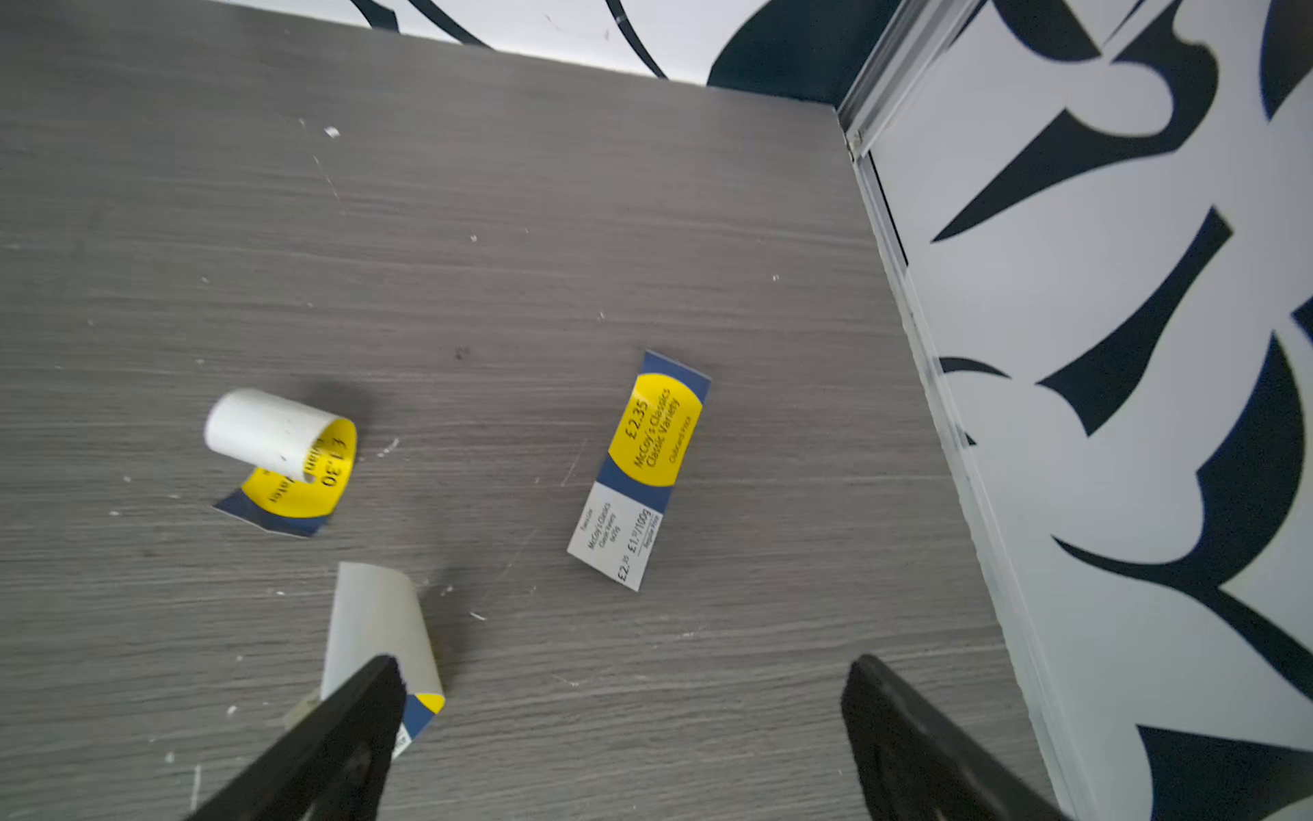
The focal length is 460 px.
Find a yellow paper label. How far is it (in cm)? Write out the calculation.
Position in the image: (663, 412)
Opposite edges: (636, 480), (676, 379)
Apparent size = sqrt((676 - 636)^2 + (480 - 379)^2) = 109 px
Physical size ≈ 5.6 cm
Depth = focal length * physical size / apparent size = 460 * 5.6 / 109 = 23.6 cm
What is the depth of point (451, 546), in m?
0.215
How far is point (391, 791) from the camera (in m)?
0.178
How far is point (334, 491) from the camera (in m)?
0.216
